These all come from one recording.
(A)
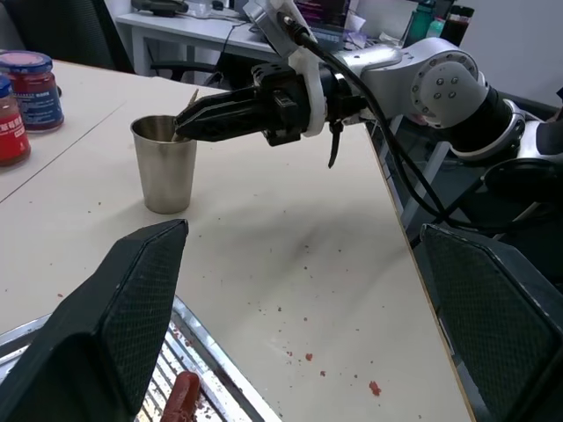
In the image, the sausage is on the left.
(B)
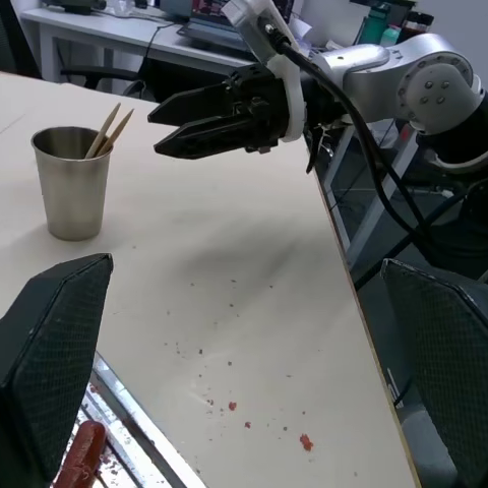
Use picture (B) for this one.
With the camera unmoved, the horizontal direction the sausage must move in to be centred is right.
